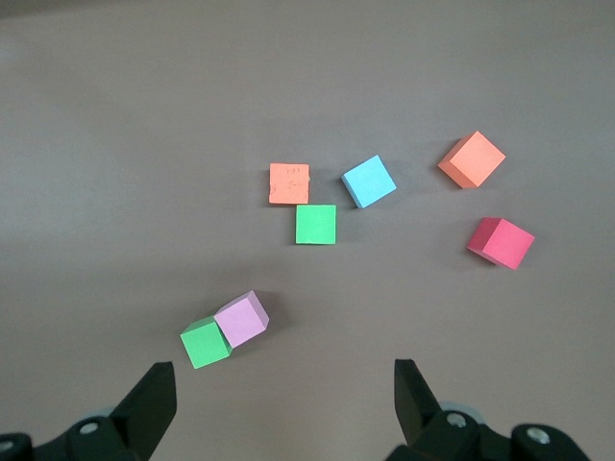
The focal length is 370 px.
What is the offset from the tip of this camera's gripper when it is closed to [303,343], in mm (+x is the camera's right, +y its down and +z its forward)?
(-1, 133, 479)

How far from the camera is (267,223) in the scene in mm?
630

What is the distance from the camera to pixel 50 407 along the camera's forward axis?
0.644 meters

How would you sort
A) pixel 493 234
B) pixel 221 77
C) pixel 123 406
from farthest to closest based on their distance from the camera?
pixel 221 77 → pixel 493 234 → pixel 123 406

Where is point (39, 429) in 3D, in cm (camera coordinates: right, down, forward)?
(-47.3, 34.7, 64.7)

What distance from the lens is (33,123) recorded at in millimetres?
616

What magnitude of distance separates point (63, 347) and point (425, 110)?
29.03 inches

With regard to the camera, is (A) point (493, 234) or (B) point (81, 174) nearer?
(A) point (493, 234)

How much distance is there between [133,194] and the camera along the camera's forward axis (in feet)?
2.049

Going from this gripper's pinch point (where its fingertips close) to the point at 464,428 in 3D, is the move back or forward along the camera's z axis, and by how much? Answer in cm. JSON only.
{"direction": "back", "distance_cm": 6.4}

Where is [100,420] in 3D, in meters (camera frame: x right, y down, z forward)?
(-0.061, 0.055, 0.108)

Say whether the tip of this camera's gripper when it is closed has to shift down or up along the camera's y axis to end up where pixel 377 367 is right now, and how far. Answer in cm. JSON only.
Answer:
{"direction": "down", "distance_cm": 17.6}

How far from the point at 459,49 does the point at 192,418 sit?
2.555 feet

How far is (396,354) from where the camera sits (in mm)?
643

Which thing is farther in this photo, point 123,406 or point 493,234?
point 493,234

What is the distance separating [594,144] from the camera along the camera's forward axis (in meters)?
0.620

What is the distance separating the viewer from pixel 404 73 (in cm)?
61.2

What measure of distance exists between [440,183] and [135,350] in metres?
0.595

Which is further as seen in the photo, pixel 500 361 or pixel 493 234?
pixel 500 361

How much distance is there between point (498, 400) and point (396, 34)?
25.65 inches

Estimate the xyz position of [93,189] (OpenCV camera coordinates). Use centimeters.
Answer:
(-36.5, -7.2, 62.3)

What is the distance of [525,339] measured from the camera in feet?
2.106

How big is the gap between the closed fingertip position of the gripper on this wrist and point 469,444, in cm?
8.7

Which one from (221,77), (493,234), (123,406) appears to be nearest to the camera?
(123,406)

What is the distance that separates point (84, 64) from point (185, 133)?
0.203 m

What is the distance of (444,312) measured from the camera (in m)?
0.639

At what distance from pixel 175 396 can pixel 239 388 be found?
1.773 ft
